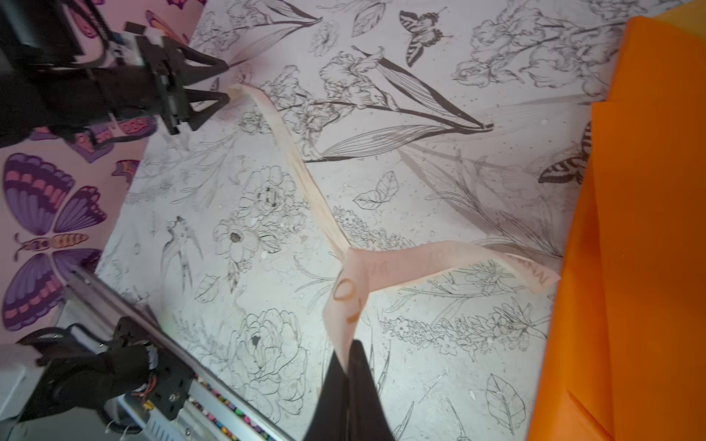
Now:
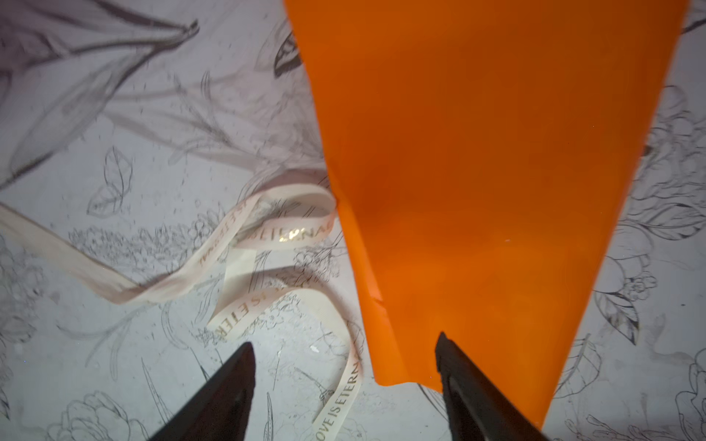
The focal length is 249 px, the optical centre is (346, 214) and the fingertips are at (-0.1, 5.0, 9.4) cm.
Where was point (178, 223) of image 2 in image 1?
[410, 239]
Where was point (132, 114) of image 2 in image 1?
[417, 158]
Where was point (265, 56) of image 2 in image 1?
[536, 165]
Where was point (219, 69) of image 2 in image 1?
[495, 158]
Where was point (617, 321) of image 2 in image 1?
out of view
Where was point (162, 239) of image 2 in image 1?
[393, 243]
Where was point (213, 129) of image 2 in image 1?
[470, 193]
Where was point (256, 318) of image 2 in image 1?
[434, 339]
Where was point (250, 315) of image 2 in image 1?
[431, 334]
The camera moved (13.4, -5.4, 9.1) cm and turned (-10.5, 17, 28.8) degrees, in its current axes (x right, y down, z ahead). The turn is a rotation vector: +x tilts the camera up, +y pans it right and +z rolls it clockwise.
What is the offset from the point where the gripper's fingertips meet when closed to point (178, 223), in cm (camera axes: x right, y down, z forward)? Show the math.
Same point in image 1: (410, 239)
Lens distortion: small
Corrected for the turn = (410, 239) rotated by (10.5, -17, -28.8) degrees = (330, 180)
Parallax in x = 330 - 178 = 152 px
Pixels from centre = 330 - 346 = -16 px
Depth = (focal length × move right - pixels from centre × move ahead) / parallax = (249 × 13.4 - (-16) × 9.1) / 152 = (3336.6 - (-145.6)) / 152 = 3482.2 / 152 = 22.9 cm
Right of the camera = (x - centre x) × depth / focal length = (178 - 346) × 22.9 / 249 = -15.5 cm
Down from the camera = (y - centre y) × depth / focal length = (223 - 214) × 22.9 / 249 = 0.8 cm
From the fingertips = (right, down, depth) - fingertips = (-15.5, 0.8, 22.9) - (-0.1, 5.0, 9.4) = (-15.4, -4.2, 13.5) cm
If I closed now, would that point be between the fingertips? no
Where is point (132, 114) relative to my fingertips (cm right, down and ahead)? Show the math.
Same point in image 1: (417, 158)
Lens distortion: small
Corrected for the turn = (417, 158) rotated by (10.5, -17, -28.8) degrees = (298, 100)
Parallax in x = 298 - 132 = 166 px
Pixels from centre = 298 - 346 = -48 px
Depth = (focal length × move right - pixels from centre × move ahead) / parallax = (249 × 13.4 - (-48) × 9.1) / 166 = (3336.6 - (-436.8)) / 166 = 3773.4 / 166 = 22.7 cm
Right of the camera ≈ -19.5 cm
Down from the camera ≈ -8.6 cm
From the fingertips = (right, down, depth) - fingertips = (-19.5, -8.6, 22.7) - (-0.1, 5.0, 9.4) = (-19.4, -13.6, 13.3) cm
If I closed now, would that point be between the fingertips? no
